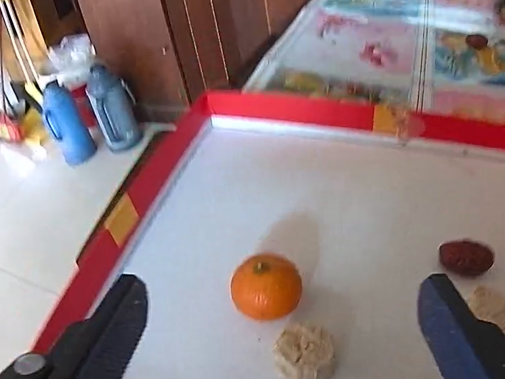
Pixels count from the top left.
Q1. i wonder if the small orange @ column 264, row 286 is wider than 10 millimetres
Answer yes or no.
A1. yes

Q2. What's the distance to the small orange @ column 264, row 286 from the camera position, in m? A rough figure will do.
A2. about 0.18 metres

